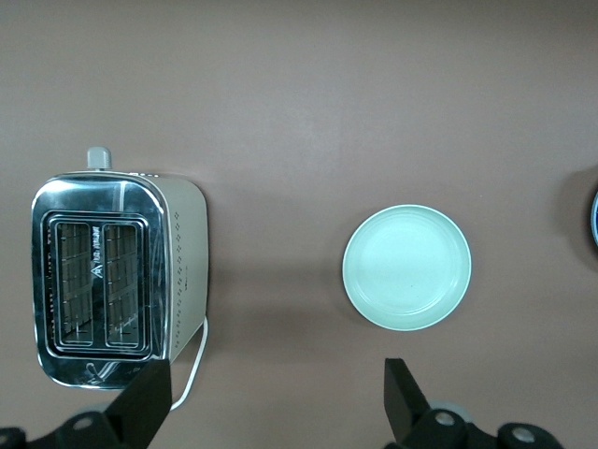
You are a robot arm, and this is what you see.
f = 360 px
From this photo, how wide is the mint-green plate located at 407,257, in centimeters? 19.9 cm.
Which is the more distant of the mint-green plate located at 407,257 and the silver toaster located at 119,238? The mint-green plate.
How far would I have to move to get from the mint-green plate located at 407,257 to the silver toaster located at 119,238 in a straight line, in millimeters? 412 mm.
